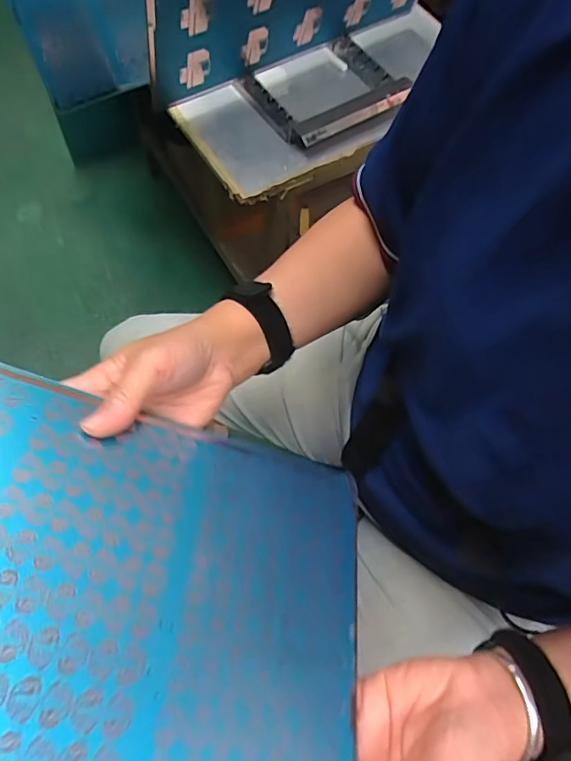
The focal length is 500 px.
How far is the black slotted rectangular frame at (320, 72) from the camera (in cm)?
70.3
